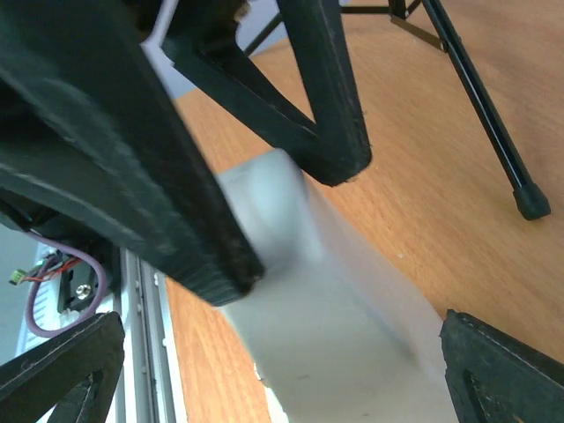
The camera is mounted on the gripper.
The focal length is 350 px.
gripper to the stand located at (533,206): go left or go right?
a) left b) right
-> b
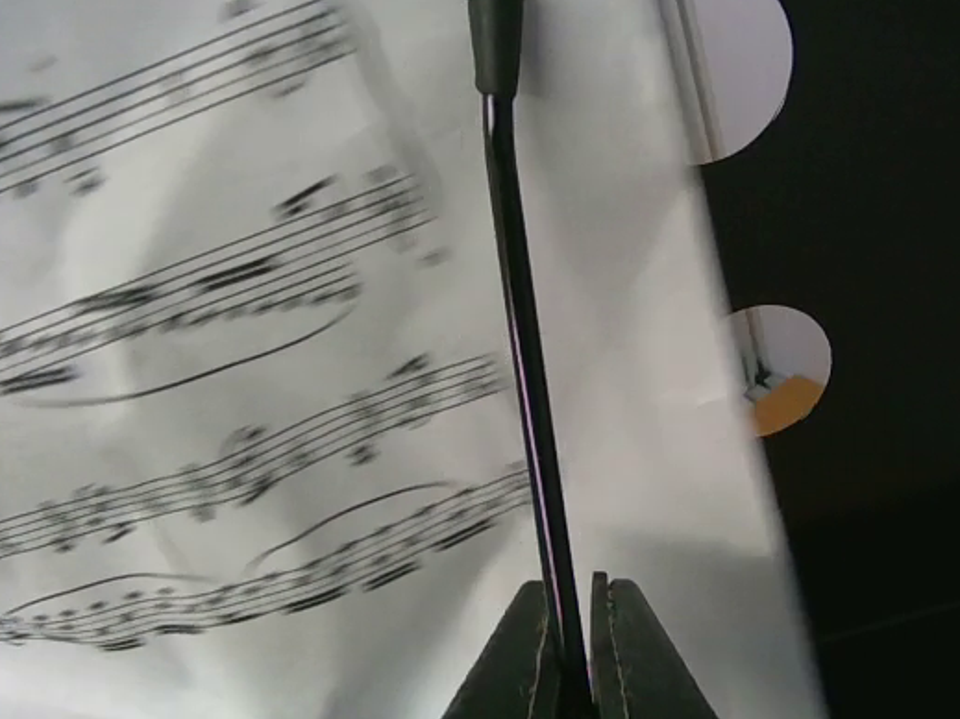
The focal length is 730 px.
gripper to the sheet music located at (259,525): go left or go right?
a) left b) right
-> a
